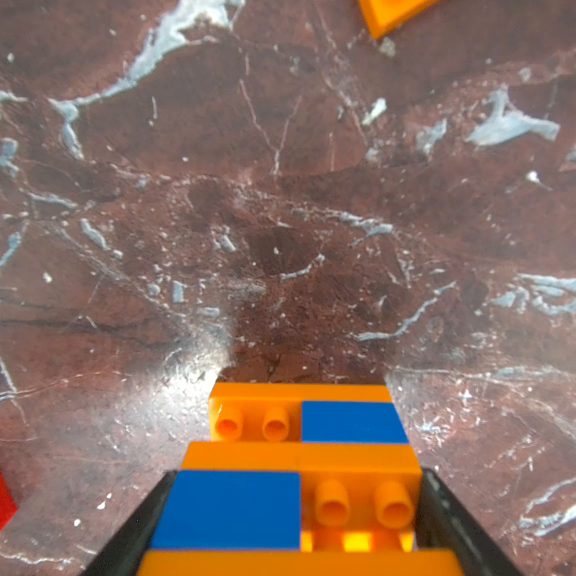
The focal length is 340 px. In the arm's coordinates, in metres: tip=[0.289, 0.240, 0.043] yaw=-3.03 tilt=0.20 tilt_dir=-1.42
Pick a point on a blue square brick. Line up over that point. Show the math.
Blue square brick: at (226, 510)
Going straight down, the gripper lands at: (298, 486)
Gap right in the picture ≈ -0.016 m
Gap up in the picture ≈ 0.012 m, ignoring height (the point only appears below the landing spot because of the viewpoint)
Picture right, in the arm's axes = (cos(yaw), sin(yaw)) = (cos(-3.03), sin(-3.03)) = (-0.994, -0.111)
Picture up, in the arm's axes = (-sin(yaw), cos(yaw)) = (0.111, -0.994)
Move = gap right × picture right + gap up × picture up = -0.016 × (-0.994, -0.111) + 0.012 × (0.111, -0.994) = (0.017, -0.010) m
Target = tip + move = (0.289, 0.240) + (0.017, -0.010) = (0.306, 0.230) m
Length of the move = √(0.017² + (-0.010)²) = 0.01972 m
Already lined up (within 0.02 m)? 0.01972 < 0.02, so yes
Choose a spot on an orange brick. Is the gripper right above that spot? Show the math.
Orange brick: at (252, 410)
Going straight down, the gripper lands at: (298, 486)
Gap right in the picture ≈ -0.015 m
Gap up in the picture ≈ 0.012 m
Picture right, in the arm's axes = (cos(yaw), sin(yaw)) = (cos(-3.03), sin(-3.03)) = (-0.994, -0.111)
Picture up, in the arm's axes = (-sin(yaw), cos(yaw)) = (0.111, -0.994)
Move = gap right × picture right + gap up × picture up = -0.015 × (-0.994, -0.111) + 0.012 × (0.111, -0.994) = (0.016, -0.010) m
Target = tip + move = (0.289, 0.240) + (0.016, -0.010) = (0.305, 0.230) m
Length of the move = √(0.016² + (-0.010)²) = 0.019 m
Lined up (within 0.02 m)? 0.019 < 0.02, so yes
